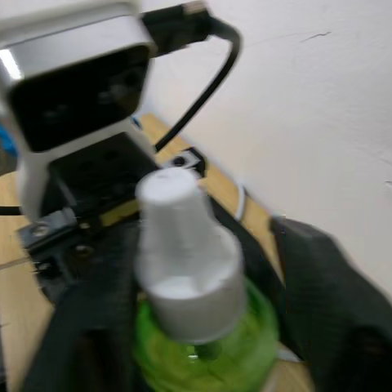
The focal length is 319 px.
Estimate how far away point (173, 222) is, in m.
0.070
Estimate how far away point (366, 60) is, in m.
0.203
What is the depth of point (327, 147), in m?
0.256
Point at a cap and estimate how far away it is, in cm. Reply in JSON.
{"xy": [181, 244], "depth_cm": 7.3}
